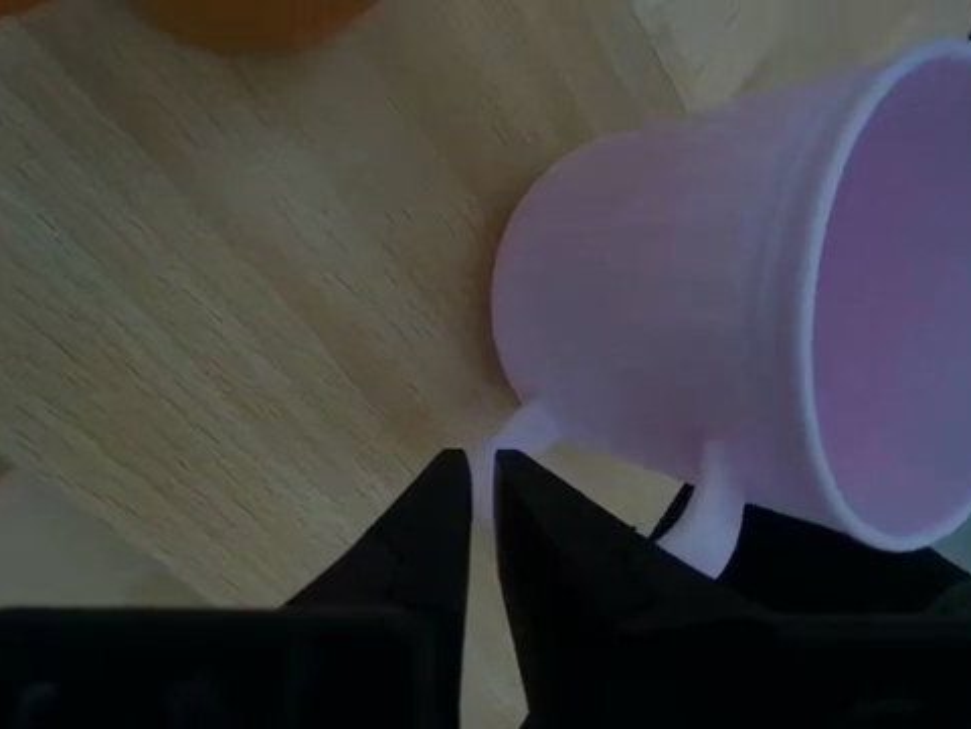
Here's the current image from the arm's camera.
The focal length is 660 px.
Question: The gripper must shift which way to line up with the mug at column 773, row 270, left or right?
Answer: Right

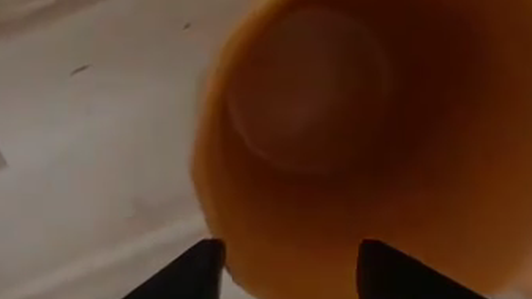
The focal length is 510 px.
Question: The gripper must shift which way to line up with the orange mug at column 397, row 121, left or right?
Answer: Right

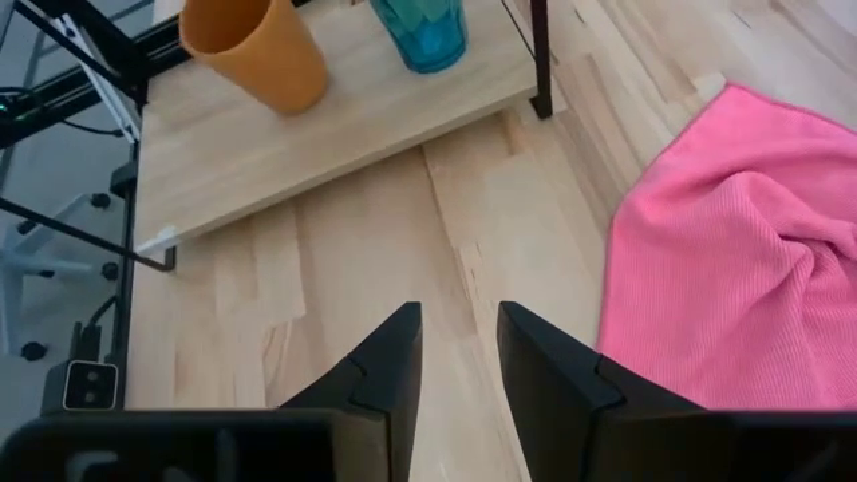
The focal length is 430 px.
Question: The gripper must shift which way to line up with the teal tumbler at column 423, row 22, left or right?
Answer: Left

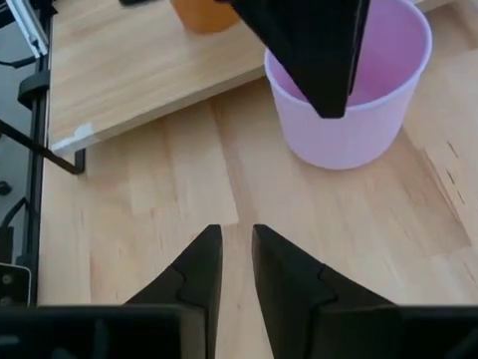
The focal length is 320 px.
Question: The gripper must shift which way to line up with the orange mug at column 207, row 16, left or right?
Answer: Left

